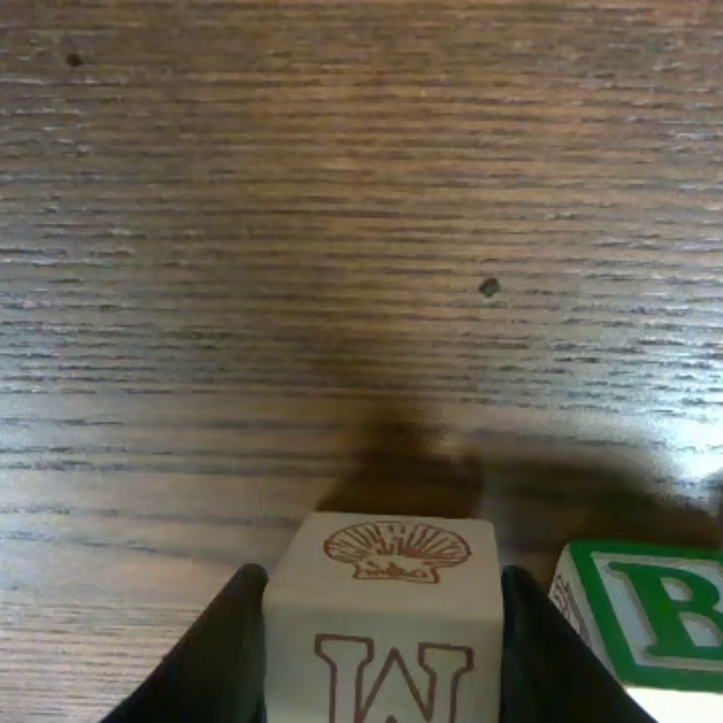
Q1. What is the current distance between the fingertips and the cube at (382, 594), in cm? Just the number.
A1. 1.4

